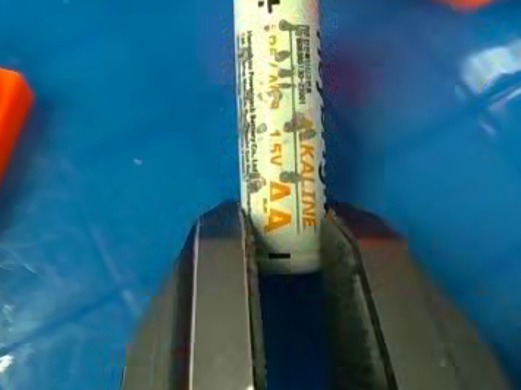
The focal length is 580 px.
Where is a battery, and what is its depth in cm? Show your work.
Position in the image: (278, 113)
Edges: (238, 124), (322, 121)
Size in pixels = √((322 - 238)² + (124 - 121)²) = 84 px
Physical size ≈ 1.4 cm
Distance from the camera = focal length × physical size / size in pixels = 580 × 1.4 / 84 = 9.7 cm
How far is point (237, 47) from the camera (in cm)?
10.5
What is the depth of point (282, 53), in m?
0.100
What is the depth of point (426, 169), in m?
0.111
